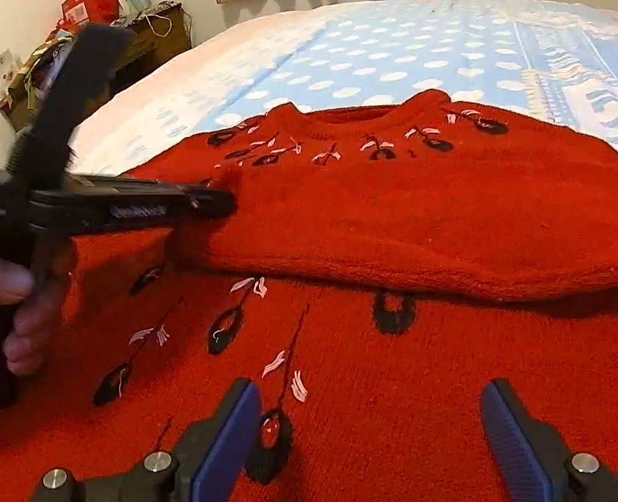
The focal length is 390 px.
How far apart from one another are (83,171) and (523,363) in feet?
1.86

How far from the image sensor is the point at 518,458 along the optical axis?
0.07 metres

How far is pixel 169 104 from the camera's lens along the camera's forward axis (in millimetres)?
581

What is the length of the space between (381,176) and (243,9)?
231.8cm

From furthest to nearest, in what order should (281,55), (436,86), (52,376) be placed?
(281,55) → (436,86) → (52,376)

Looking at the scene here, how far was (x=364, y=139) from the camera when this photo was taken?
0.962 feet

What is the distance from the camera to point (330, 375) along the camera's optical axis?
0.14m

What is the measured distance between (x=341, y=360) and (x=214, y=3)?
253.4cm

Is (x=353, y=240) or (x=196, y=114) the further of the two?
(x=196, y=114)

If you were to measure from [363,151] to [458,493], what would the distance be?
236 mm

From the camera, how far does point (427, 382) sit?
0.13 meters

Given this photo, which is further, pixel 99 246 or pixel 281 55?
pixel 281 55

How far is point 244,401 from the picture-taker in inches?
3.90

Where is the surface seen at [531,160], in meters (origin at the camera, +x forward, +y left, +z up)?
(0.211, -0.138, 0.061)

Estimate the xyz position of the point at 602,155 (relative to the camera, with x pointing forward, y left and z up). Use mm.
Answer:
(208, -202, 74)

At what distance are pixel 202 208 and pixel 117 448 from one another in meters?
0.15

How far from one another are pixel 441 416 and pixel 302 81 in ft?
1.50

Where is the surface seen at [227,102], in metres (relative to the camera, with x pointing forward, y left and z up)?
(0.467, 0.109, 0.192)

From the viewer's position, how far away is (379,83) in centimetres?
39.9

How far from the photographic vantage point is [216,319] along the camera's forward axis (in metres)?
0.19

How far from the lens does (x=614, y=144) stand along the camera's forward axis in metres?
0.23

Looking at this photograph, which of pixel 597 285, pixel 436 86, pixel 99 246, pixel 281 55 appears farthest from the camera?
pixel 281 55

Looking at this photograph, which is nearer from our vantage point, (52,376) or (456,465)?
(456,465)
